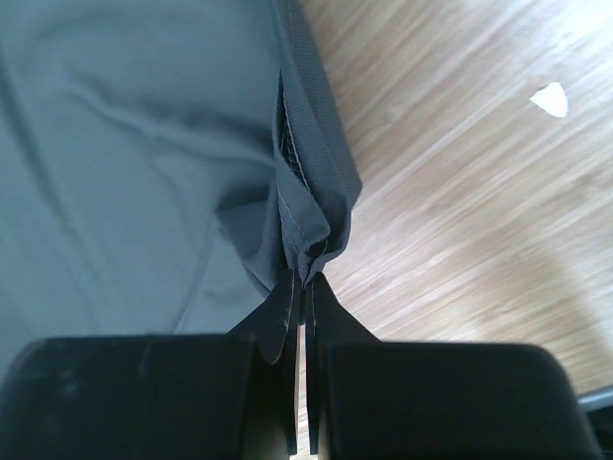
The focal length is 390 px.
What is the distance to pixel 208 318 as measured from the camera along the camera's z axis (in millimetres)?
259

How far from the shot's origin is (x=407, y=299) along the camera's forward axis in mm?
212

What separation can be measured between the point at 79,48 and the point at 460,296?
0.219 metres

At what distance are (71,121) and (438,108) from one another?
0.180 metres

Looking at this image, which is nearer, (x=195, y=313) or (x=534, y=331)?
(x=534, y=331)

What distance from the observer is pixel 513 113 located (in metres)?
0.150

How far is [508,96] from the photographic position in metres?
0.147

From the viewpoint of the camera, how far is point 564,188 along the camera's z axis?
15.9 centimetres

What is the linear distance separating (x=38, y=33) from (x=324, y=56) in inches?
5.17

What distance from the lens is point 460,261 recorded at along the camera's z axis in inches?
7.51

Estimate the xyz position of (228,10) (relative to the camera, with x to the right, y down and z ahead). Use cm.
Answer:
(-3.1, -8.6, 15.1)

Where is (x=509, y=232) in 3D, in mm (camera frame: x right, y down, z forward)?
(93, 1, 176)

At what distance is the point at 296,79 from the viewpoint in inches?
5.86

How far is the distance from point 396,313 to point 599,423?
129 mm

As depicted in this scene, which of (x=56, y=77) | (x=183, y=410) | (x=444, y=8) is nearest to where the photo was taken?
(x=183, y=410)

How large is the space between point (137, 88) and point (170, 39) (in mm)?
30

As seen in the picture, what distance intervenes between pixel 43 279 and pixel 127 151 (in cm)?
15.4

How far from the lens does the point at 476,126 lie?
0.511ft

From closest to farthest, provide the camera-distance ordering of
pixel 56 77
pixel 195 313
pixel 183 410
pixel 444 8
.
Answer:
pixel 183 410 < pixel 444 8 < pixel 56 77 < pixel 195 313

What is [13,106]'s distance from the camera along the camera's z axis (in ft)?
0.656

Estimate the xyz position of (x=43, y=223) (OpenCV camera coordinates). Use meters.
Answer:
(-0.170, -0.005, 0.252)

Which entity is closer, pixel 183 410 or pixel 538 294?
pixel 183 410

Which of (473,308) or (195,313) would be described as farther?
(195,313)
